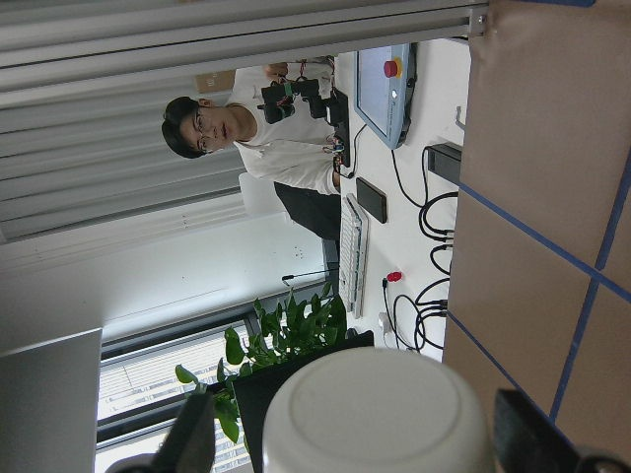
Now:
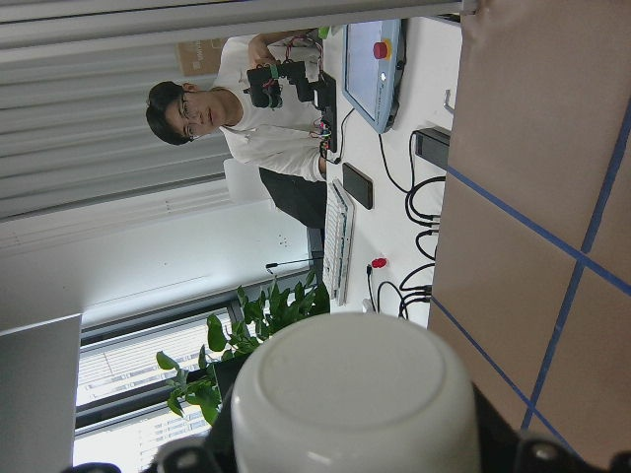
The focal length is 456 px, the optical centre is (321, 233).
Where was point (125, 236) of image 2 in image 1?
[143, 251]
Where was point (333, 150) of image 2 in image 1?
[347, 165]
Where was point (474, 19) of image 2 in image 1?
[482, 40]
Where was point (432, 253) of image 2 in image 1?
[447, 268]
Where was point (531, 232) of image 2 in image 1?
[545, 248]
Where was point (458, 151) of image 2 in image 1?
[470, 167]
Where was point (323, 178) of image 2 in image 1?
[337, 192]
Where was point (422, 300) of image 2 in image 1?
[438, 314]
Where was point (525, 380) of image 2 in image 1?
[544, 396]
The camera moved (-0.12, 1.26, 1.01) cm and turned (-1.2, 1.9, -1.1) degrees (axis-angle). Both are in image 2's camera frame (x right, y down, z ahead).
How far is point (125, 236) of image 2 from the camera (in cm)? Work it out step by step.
In image 1: (143, 251)
Lens distortion: small
Corrected for the turn = (143, 251) rotated by (1.2, -1.9, 1.1) degrees = (125, 238)
Disparity in y = 238 - 236 = 2 px, too small to triangulate
Depth by eye ≈ 345.6 cm
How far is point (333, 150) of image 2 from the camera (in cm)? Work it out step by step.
In image 1: (347, 165)
Lens distortion: small
Corrected for the turn = (347, 165) rotated by (1.2, -1.9, 1.1) degrees = (333, 156)
Disparity in y = 156 - 150 = 6 px, too small to triangulate
Depth by eye ≈ 123.9 cm
